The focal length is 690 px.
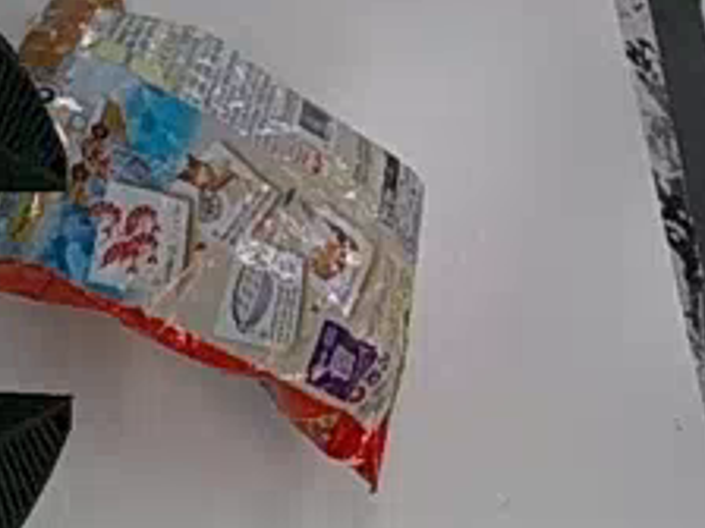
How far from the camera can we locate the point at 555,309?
44.1 cm

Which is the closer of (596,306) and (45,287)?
(45,287)

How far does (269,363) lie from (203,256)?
0.154ft

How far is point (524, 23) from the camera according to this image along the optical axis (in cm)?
52.8

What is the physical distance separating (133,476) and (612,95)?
0.47 m

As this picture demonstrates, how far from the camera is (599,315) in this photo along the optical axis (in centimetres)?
46.4

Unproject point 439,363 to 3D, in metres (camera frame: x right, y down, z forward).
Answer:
(0.046, 0.054, 0.374)

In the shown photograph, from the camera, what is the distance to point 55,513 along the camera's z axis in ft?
0.80

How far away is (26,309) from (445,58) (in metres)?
0.32

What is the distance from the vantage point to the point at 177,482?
0.897 ft

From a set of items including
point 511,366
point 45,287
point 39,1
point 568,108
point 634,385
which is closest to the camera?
point 45,287

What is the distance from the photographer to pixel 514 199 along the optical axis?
0.45 metres

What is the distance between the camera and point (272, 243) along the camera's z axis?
26.8 centimetres

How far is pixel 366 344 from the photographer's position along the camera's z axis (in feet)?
0.93

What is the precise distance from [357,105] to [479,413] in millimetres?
188

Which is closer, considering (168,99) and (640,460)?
(168,99)

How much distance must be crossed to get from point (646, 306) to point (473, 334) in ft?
0.55

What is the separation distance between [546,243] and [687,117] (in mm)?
2092

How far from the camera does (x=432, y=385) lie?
367 millimetres

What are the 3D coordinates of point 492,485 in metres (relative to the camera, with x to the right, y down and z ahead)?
(0.074, 0.118, 0.367)

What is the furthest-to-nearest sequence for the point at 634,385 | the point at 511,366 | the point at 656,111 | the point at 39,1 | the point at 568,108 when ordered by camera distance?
the point at 656,111
the point at 568,108
the point at 634,385
the point at 511,366
the point at 39,1

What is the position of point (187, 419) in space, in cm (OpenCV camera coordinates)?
(-7.1, 6.7, 28.6)

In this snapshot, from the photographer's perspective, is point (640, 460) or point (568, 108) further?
point (568, 108)
